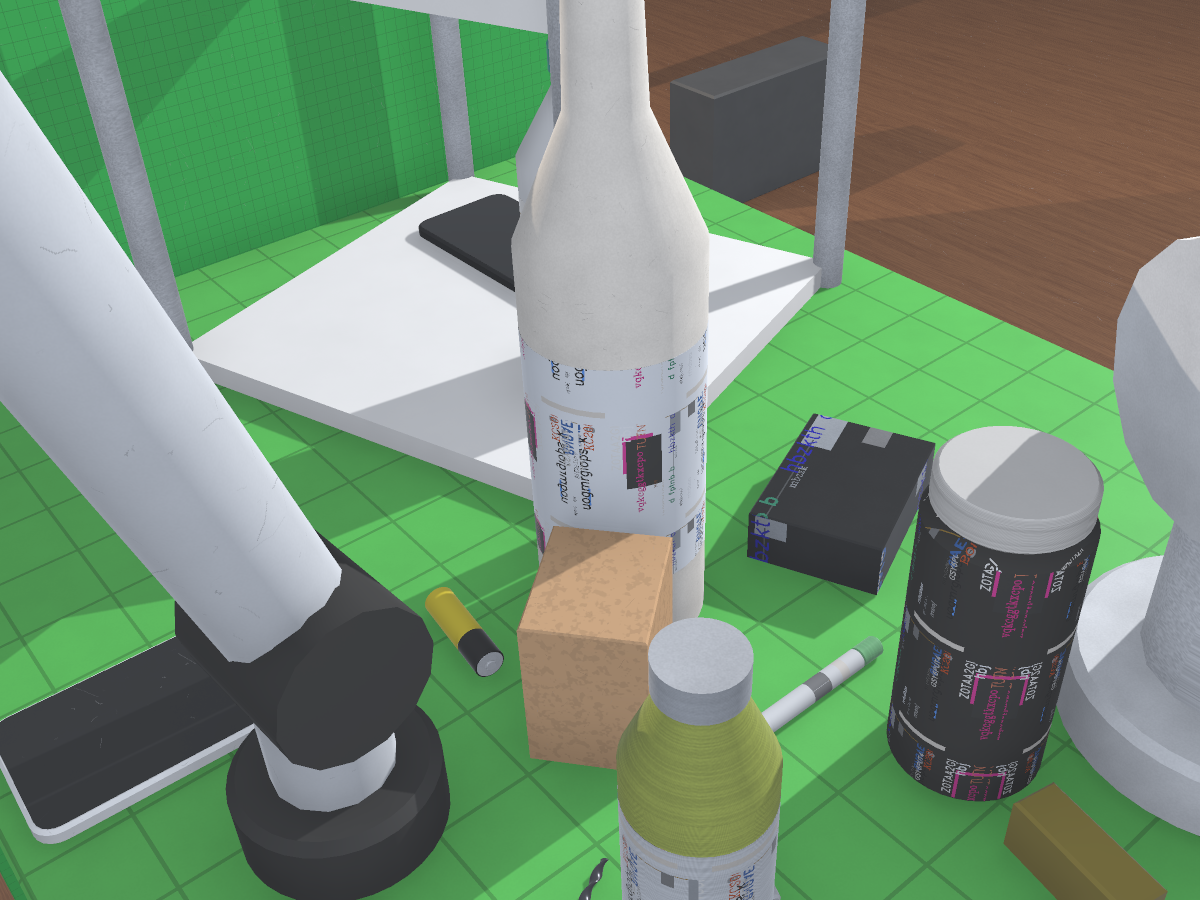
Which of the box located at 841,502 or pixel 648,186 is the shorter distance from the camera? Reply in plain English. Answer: Pixel 648,186, it seems.
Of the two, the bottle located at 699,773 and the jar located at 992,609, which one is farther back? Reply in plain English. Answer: The jar is deeper.
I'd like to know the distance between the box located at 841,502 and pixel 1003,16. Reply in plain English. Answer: Roughly 295.8 cm in a straight line.
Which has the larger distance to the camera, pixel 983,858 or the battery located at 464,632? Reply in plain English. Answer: The battery located at 464,632 is the farther one.
